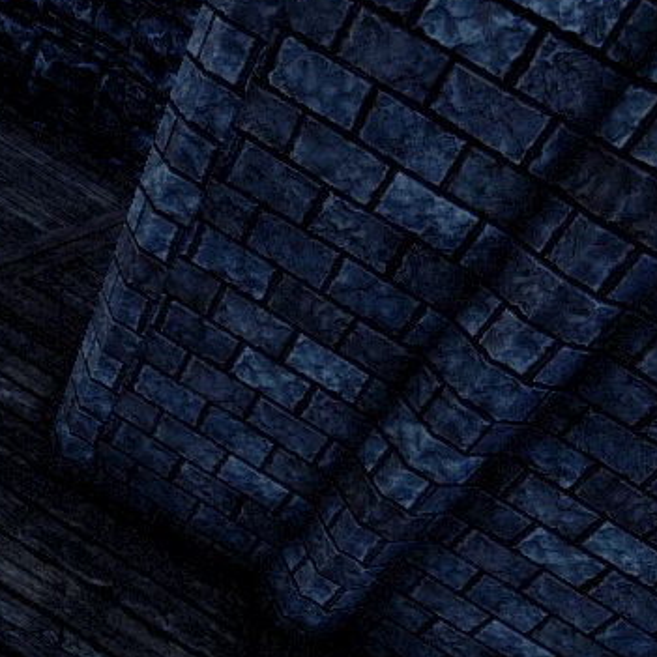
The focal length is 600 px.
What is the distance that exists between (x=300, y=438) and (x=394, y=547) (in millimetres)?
646

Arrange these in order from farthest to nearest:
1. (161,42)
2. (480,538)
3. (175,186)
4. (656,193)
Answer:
(161,42) → (480,538) → (175,186) → (656,193)

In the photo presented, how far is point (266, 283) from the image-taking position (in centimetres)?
251

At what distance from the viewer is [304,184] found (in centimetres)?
235

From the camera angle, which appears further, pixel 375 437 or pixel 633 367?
pixel 375 437

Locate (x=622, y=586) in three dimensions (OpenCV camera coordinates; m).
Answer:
(1.27, 1.14, 2.64)

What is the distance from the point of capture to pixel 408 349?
8.15 feet

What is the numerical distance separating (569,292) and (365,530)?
4.25ft

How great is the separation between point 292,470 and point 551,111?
1778 millimetres

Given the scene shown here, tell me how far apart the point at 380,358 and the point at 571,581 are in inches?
52.7

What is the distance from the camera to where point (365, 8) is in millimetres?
2125

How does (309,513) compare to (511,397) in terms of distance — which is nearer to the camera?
(511,397)

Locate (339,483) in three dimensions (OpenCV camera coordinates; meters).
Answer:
(0.04, 0.73, 2.72)

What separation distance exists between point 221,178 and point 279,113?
0.33 metres

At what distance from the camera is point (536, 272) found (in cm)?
217

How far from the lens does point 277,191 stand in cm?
238

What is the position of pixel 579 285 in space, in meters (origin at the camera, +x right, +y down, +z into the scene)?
(0.82, -0.13, 2.10)

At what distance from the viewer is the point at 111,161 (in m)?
7.29

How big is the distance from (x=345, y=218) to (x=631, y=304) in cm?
105

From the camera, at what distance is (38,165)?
20.0 feet

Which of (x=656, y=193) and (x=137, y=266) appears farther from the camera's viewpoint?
(x=137, y=266)

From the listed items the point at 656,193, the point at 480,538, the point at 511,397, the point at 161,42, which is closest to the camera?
the point at 656,193

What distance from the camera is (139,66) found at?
695cm
